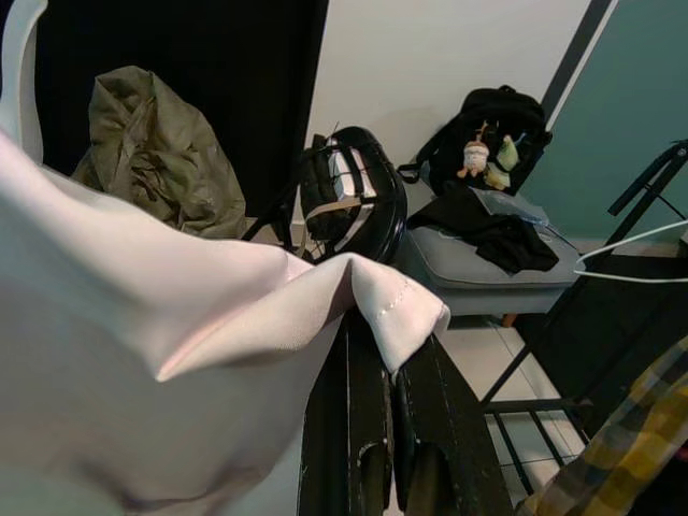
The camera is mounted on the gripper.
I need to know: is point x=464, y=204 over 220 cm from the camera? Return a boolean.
false
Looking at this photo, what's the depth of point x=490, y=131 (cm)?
I'd say 115.3 cm.
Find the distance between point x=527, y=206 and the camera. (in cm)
It's 116.7 cm away.
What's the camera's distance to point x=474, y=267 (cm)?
Estimated at 107.0 cm.
